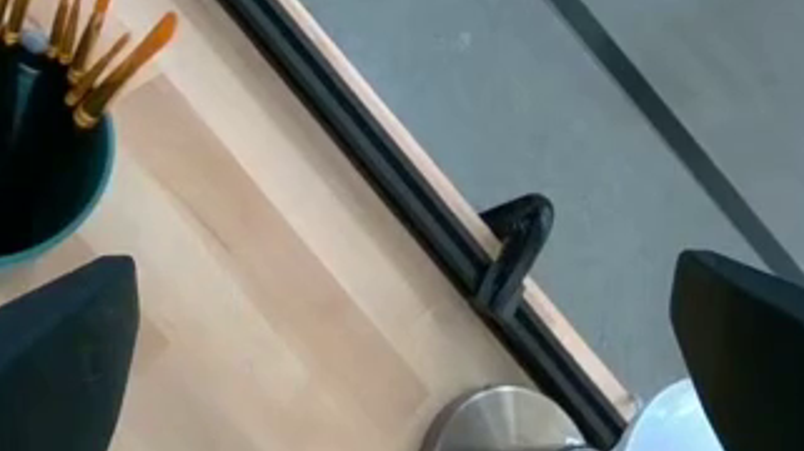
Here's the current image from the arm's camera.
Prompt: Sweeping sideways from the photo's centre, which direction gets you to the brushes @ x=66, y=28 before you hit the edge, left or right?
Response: Left.

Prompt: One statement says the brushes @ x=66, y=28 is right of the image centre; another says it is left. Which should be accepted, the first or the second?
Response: The second.

